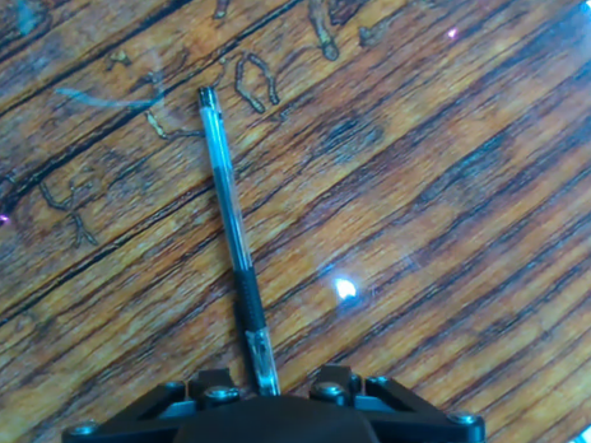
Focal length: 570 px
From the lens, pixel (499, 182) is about 0.281 m away.
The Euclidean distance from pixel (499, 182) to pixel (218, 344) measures 0.157 m.
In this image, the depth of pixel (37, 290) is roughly 0.259 m.
